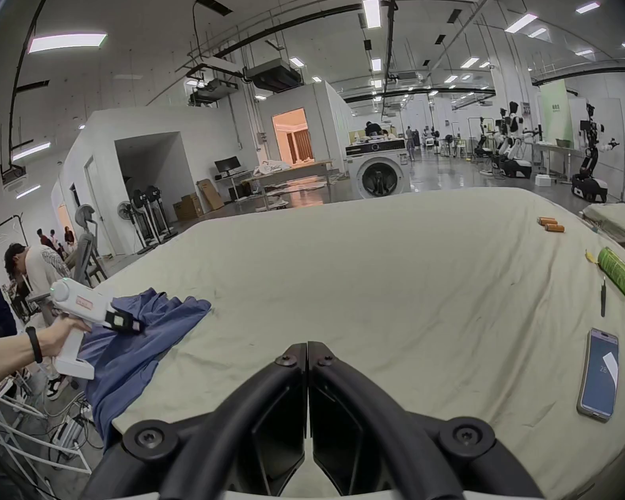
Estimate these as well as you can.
How far from the camera would you say pixel (349, 153) is?
2048mm
In this picture, how far from the camera is pixel (407, 186)?
2040mm
Where along the depth axis is pixel (225, 63), counting from the camera?
3653mm
Depth reading at pixel (374, 216)?
829mm
Would you say pixel (186, 315) lies more than 600mm from where the camera is? (Y/N)
N
Between pixel (382, 347) and pixel (225, 298), which is at greater depth?
pixel (225, 298)
What's the distance between pixel (186, 315) and pixel (225, 63)?
5657mm
